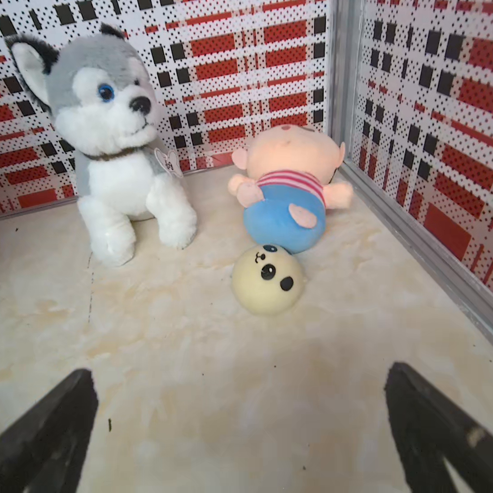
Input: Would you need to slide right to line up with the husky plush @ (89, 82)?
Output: no
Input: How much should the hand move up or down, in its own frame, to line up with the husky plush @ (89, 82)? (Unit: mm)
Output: up by 69
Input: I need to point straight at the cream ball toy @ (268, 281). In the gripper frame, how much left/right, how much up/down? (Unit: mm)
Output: right by 27, then down by 82
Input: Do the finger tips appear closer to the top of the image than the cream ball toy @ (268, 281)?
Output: no
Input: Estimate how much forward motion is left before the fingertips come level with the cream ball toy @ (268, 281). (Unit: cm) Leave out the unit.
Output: 16.1
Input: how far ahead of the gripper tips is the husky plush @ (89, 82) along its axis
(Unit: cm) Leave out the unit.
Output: 24.1
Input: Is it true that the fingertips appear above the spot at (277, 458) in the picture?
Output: yes
